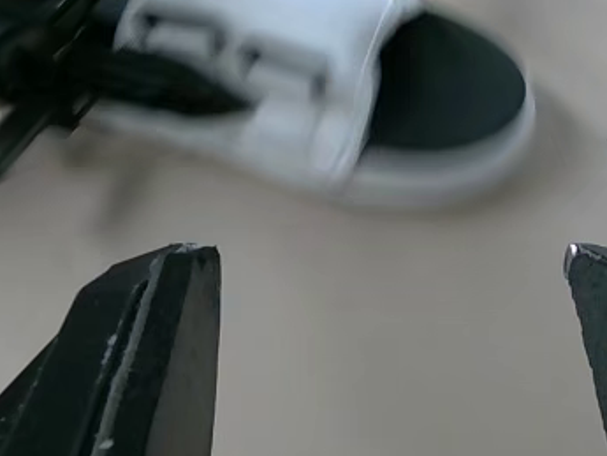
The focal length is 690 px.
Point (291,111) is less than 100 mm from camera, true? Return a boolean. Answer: False
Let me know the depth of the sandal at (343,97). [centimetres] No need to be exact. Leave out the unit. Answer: 24
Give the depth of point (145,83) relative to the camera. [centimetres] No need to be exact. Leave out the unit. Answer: 26
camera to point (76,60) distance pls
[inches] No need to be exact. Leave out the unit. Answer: 10
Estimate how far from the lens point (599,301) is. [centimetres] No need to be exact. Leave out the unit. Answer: 9
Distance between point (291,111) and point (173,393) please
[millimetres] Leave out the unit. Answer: 194
